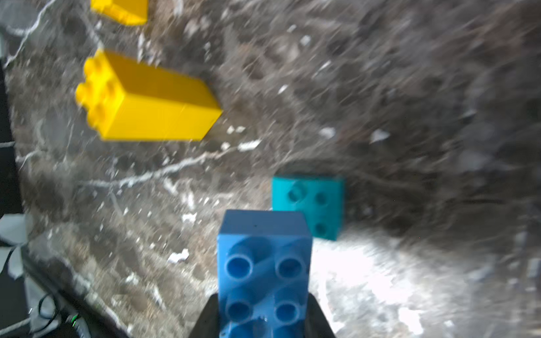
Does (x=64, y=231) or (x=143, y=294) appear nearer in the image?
(x=143, y=294)

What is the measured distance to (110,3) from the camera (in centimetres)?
17.5

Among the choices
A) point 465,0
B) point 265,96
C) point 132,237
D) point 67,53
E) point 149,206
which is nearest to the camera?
point 465,0

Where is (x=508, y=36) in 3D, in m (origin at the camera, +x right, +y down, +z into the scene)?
(0.102, -0.053, 0.103)

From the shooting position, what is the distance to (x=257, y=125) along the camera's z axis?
163mm

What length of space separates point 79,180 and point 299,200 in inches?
13.18

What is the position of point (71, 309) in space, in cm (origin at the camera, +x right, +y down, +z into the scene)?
(-32.8, 21.5, 34.2)

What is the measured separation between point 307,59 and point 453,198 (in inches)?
4.18

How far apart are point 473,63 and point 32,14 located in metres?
0.511

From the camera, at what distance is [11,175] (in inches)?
17.72

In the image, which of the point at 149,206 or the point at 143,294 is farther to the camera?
the point at 143,294

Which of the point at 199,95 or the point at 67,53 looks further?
the point at 67,53

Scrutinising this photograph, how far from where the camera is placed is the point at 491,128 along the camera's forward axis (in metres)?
0.108

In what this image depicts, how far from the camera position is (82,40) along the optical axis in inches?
10.14

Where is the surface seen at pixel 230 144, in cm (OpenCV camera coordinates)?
(-3.2, -1.8, 17.5)

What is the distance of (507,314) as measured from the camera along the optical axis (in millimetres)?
111

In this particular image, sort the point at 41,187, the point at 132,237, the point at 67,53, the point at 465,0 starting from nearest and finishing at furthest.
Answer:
the point at 465,0, the point at 132,237, the point at 67,53, the point at 41,187

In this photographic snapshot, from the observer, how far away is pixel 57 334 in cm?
31.1

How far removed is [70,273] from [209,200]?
35.8cm

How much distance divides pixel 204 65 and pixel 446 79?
158mm

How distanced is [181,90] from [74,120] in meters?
0.250

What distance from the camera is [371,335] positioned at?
0.462 feet

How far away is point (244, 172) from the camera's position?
0.172 meters
